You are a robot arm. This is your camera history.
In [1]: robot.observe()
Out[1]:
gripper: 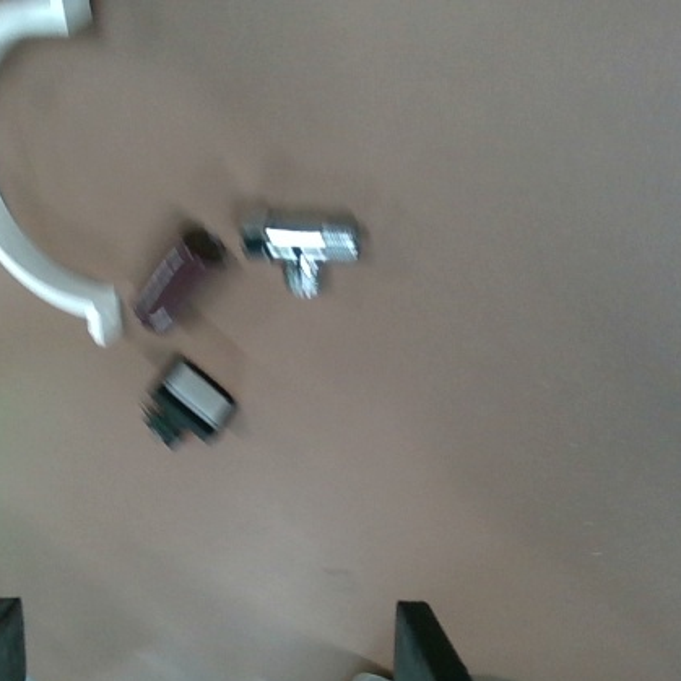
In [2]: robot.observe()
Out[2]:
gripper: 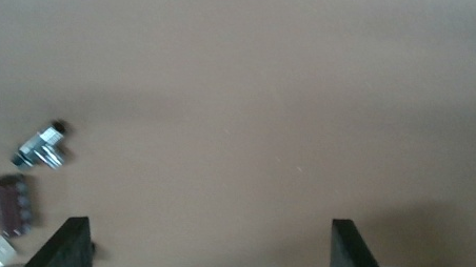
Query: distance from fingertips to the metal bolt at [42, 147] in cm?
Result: 30.0 cm
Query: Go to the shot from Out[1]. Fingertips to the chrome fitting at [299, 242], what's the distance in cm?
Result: 20.7 cm
